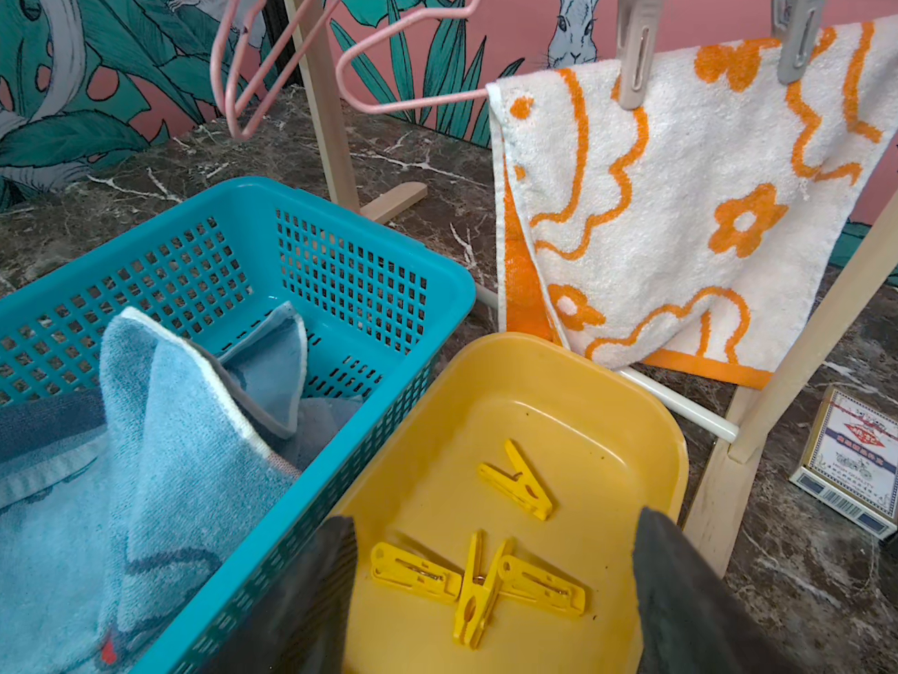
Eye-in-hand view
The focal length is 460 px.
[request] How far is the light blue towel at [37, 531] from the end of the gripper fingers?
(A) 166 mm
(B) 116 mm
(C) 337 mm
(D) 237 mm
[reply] C
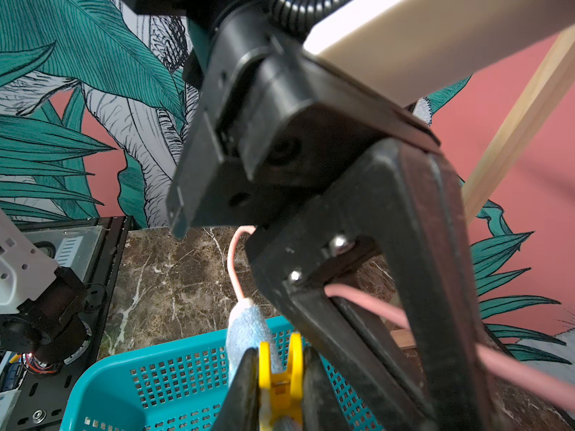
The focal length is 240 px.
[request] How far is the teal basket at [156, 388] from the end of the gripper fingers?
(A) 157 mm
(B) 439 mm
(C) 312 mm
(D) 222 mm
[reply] C
